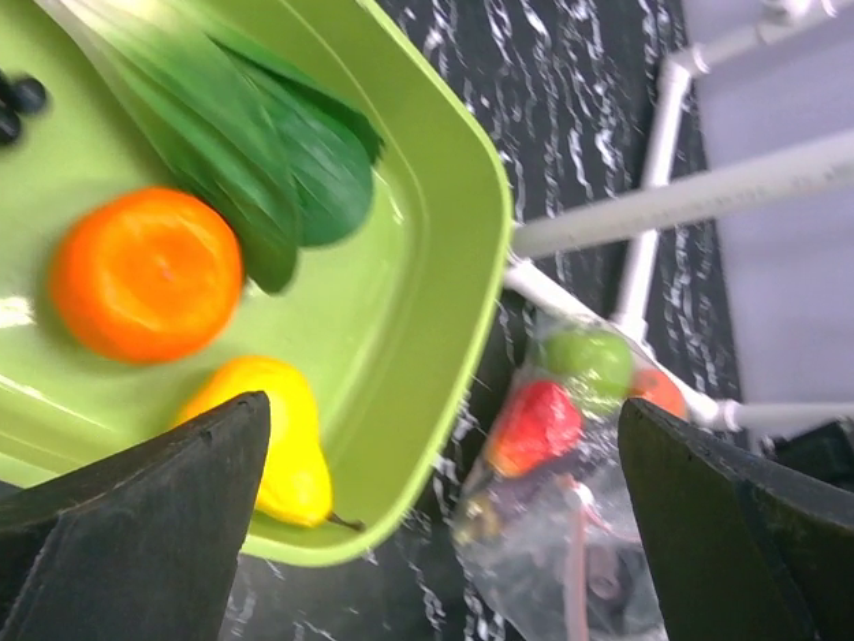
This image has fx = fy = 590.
**To set a cup down as far from the lime-green tray at x=3, y=402 as possible, which side of the image should it go on, right or left?**
right

**To push the green apple away from the gripper, which side of it should your hand go on, right or left, as seen from the camera?**
left

